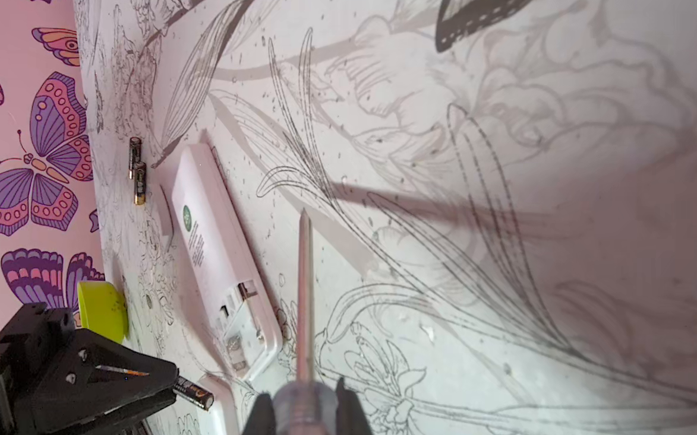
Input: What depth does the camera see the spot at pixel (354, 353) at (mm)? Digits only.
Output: 162
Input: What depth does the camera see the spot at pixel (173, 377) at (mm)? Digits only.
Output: 266
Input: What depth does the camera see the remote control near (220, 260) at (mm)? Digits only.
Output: 212
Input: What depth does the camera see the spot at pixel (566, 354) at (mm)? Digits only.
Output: 101
